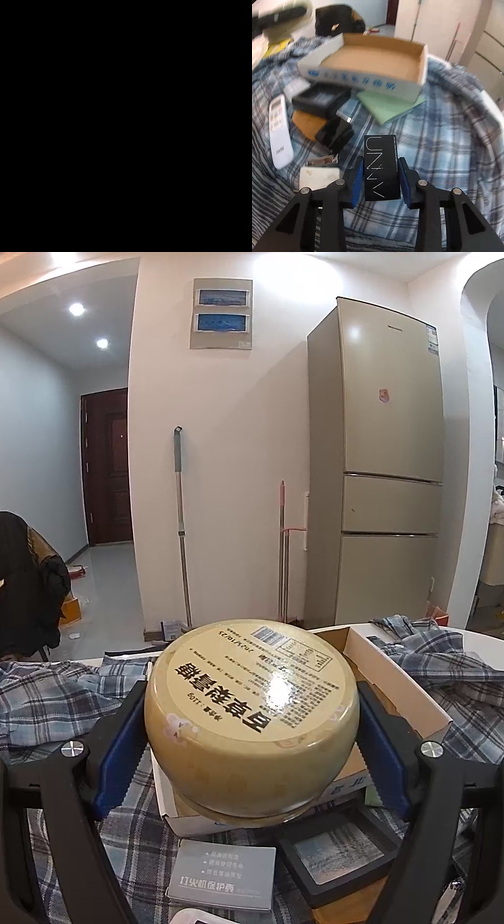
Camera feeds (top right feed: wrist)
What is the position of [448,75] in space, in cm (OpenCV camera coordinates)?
(15.1, -11.1, 20.9)

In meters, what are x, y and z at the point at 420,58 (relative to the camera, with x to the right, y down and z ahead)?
(0.108, -0.174, 0.257)

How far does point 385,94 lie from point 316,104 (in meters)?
0.103

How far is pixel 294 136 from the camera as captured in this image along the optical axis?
147mm

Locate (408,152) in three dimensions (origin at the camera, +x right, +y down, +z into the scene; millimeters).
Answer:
(39, 34, 147)

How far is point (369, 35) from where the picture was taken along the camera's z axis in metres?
0.252

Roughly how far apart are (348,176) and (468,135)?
0.649ft

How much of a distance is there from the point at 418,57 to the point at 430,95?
0.440ft

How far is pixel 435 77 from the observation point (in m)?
0.217

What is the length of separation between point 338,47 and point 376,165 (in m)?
0.333

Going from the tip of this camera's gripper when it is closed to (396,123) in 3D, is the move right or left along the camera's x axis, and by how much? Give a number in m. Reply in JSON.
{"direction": "right", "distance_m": 0.024}

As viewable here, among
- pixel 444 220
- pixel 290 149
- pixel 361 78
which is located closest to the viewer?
pixel 444 220

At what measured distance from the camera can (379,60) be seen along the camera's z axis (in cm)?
24.5

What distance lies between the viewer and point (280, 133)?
0.132 meters

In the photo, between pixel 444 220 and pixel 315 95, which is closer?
pixel 444 220

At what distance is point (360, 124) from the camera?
16.5 cm

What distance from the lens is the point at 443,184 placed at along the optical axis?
125 mm

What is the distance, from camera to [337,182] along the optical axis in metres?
0.076

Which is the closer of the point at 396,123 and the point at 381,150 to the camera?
the point at 381,150

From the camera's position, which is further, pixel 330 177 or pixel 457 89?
pixel 457 89

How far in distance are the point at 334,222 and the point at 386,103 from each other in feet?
0.518

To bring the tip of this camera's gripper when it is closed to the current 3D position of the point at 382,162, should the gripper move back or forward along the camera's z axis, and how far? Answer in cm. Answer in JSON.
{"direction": "back", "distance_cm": 2.0}

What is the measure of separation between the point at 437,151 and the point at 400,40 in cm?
27.3

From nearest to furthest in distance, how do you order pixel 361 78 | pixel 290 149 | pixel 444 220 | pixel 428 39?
1. pixel 444 220
2. pixel 290 149
3. pixel 361 78
4. pixel 428 39

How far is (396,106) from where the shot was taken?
171 mm

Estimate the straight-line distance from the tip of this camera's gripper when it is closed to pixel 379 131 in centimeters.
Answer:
4.6

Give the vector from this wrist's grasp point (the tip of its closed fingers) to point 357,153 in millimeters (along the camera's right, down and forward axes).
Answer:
(-28, -7, 16)
